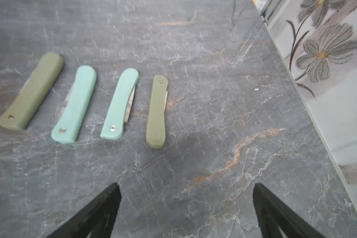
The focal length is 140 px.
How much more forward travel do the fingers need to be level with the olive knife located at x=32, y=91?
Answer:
around 9.5 cm
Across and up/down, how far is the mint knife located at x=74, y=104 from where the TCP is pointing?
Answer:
left: 13.4 cm / up: 2.4 cm
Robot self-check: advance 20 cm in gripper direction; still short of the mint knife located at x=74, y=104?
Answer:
no
